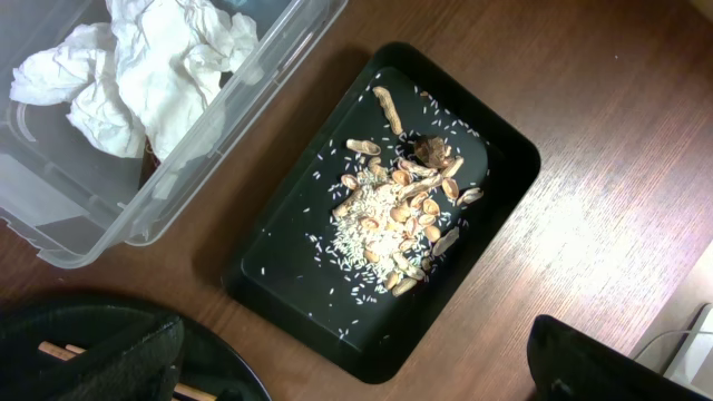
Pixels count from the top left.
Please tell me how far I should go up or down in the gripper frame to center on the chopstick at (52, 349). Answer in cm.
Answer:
Down: 19.5 cm.
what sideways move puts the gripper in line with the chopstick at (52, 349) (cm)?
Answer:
Left: 28.2 cm.
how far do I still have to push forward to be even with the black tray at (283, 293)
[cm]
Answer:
21.5 cm.
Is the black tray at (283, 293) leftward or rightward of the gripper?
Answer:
Left.
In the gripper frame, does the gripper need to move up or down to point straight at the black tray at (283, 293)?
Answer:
Down.
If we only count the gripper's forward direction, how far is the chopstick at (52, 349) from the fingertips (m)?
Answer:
0.173 m.
